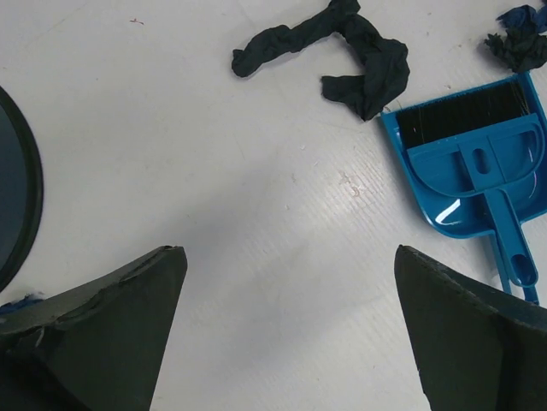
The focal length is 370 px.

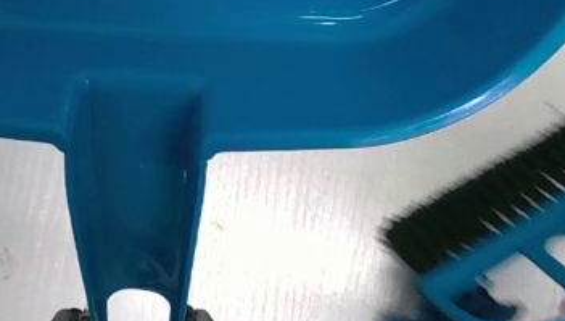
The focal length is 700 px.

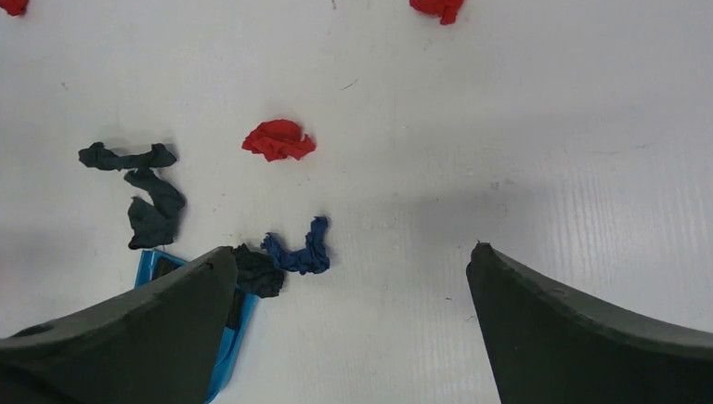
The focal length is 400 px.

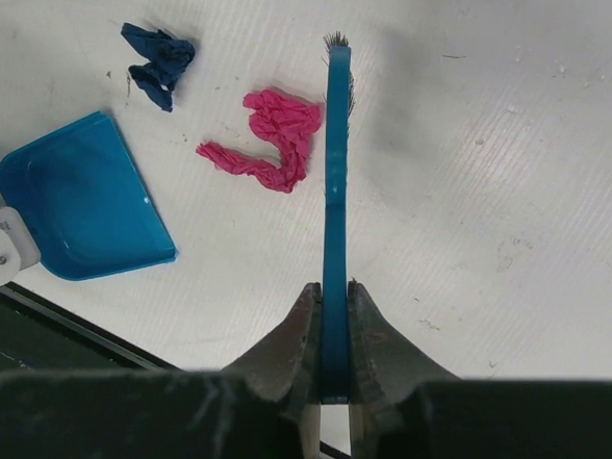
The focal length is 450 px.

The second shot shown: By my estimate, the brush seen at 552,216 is 325 millimeters from the camera.
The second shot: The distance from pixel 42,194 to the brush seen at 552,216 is 219 millimeters.
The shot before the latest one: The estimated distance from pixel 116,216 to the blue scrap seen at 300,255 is 218 millimeters.
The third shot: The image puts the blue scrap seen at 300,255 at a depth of 320 millimeters.
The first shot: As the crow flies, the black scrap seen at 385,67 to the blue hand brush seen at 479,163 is 105 millimeters.
